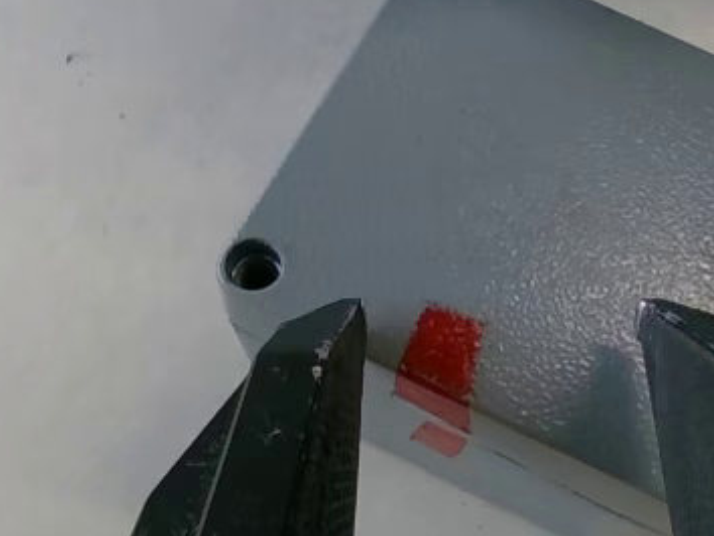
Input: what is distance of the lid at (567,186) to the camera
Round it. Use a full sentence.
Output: The camera is separated from the lid at (567,186) by 11 centimeters.
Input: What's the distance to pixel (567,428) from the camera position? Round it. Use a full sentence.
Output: From the lens, pixel (567,428) is about 10 centimeters away.
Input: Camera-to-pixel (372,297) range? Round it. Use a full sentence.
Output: Measured from the camera, pixel (372,297) is 11 centimeters away.
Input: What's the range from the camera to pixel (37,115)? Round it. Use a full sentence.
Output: In this image, the depth of pixel (37,115) is roughly 18 centimeters.
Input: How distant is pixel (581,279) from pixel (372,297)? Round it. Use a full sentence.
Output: Between pixel (372,297) and pixel (581,279), the distance is 3 centimeters.
